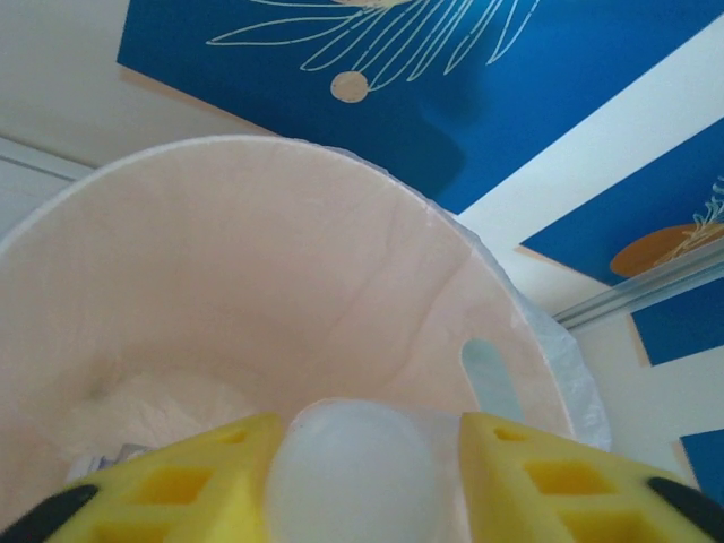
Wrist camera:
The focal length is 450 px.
Between the spot at pixel x=29, y=292 and the spot at pixel x=181, y=248, how much farther out is the latter? Answer in inches. ~3.6 inches
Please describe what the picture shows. Two yellow gripper fingers hold a whitish, translucent object over a round, white, lined bin, with blue panels bearing line drawings in the background.
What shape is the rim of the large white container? The rim of the container is round.
Seen from the camera, which is farther off, the bin at x=284, y=260 or the translucent bottle at x=352, y=476? the bin
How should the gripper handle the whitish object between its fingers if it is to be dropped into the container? The gripper should keep a steady, gentle hold on the object and open its fingers only once it is well inside the rim.
Estimate the true distance between the spot at pixel x=136, y=500 and the translucent bottle at x=352, y=476. Answer in inches. ~1.3 inches
